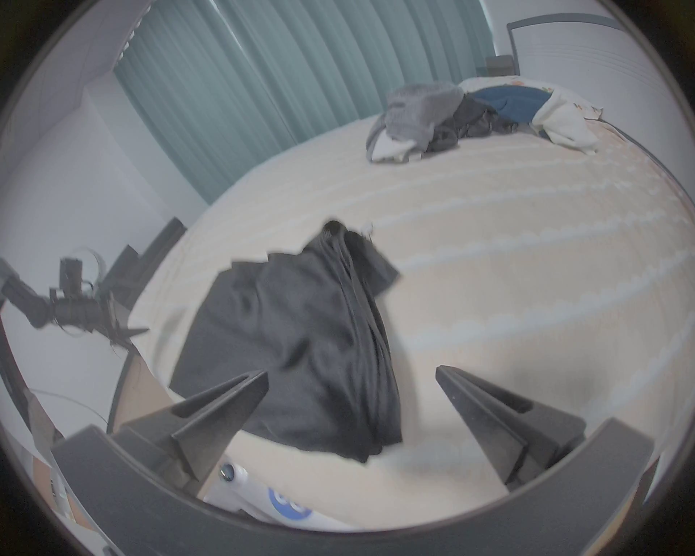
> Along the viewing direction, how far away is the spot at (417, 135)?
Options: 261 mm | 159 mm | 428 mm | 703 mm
261 mm
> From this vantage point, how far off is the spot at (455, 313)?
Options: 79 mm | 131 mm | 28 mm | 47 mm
131 mm
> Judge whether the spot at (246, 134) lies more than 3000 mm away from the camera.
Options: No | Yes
No
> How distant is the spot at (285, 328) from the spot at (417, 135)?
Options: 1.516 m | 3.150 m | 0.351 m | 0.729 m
0.351 m
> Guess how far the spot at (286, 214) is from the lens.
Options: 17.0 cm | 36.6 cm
36.6 cm
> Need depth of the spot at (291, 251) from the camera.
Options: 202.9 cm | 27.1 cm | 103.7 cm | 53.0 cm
27.1 cm
